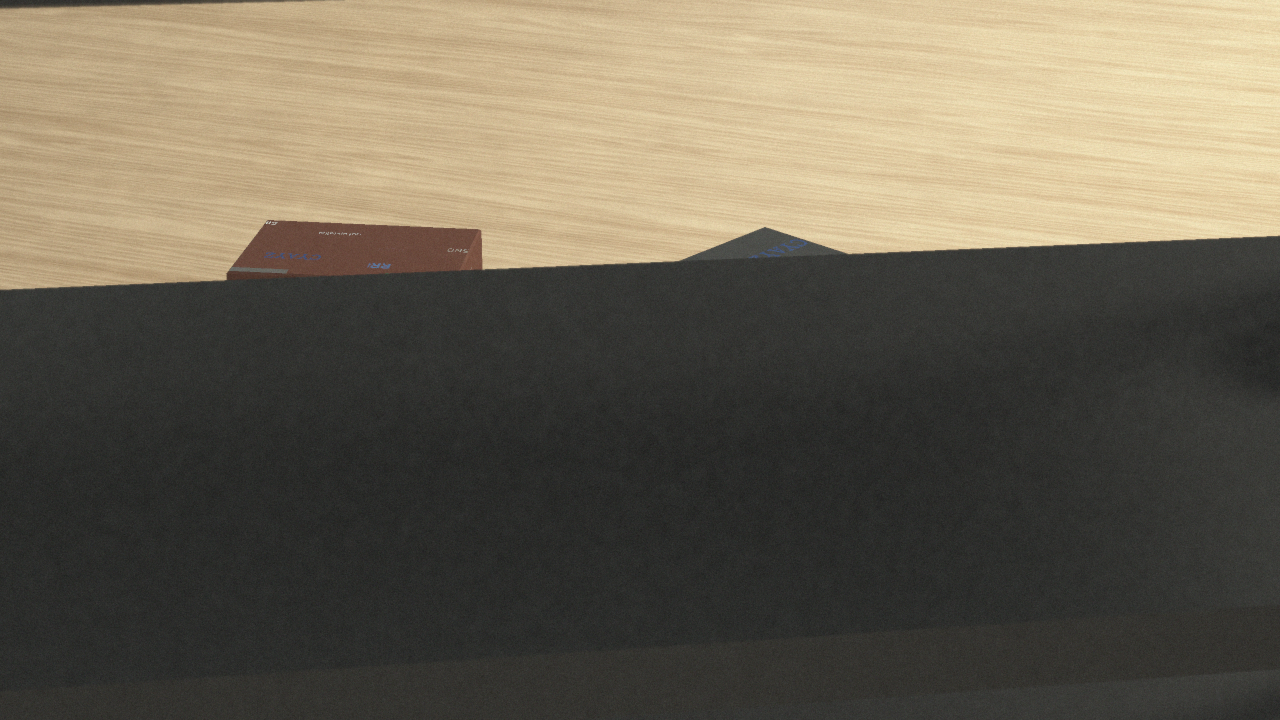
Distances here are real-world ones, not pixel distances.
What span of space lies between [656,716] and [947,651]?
0.209m

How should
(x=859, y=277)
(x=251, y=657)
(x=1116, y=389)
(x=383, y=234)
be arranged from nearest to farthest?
1. (x=251, y=657)
2. (x=1116, y=389)
3. (x=859, y=277)
4. (x=383, y=234)

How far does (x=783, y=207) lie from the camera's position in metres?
0.972

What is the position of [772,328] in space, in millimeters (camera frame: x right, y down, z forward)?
(32, -8, 474)

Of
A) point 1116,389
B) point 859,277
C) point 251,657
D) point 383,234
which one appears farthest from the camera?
point 383,234

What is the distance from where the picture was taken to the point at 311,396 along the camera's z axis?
438mm

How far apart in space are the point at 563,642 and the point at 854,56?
916 millimetres

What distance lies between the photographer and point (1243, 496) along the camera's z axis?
399 mm

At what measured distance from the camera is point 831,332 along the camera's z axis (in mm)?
473

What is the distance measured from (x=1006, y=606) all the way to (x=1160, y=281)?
0.562ft

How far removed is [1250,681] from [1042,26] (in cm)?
78.7

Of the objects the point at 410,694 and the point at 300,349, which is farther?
the point at 300,349

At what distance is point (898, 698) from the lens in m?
0.562

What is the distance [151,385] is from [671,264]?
140 millimetres

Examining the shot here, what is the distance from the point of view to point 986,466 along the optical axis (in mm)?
410

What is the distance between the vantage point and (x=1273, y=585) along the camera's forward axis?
36.8cm

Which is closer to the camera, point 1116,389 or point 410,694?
point 410,694

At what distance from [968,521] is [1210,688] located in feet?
0.705

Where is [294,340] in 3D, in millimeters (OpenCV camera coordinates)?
(-82, -5, 465)

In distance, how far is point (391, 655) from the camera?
1.127 feet

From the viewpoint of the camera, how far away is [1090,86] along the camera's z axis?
3.825 feet

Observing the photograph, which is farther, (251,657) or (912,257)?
(912,257)

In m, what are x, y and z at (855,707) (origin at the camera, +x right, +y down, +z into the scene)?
(0.061, 0.099, 0.558)
